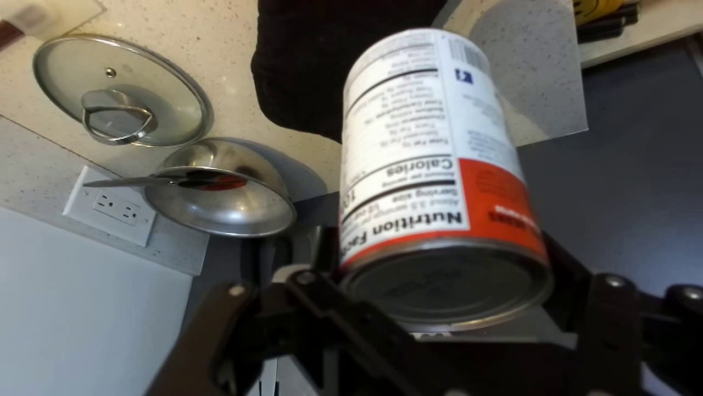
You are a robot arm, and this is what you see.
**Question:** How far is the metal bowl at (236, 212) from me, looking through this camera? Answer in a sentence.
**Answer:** From the lens, the metal bowl at (236, 212) is about 23.5 inches away.

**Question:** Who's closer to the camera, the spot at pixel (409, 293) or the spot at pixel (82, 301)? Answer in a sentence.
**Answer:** Of the two, the spot at pixel (409, 293) and the spot at pixel (82, 301), the one nearest the camera is the spot at pixel (409, 293).

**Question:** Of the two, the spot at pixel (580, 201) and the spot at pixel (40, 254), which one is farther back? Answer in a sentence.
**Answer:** Depth comparison of the spot at pixel (580, 201) and the spot at pixel (40, 254): the farther is the spot at pixel (40, 254).

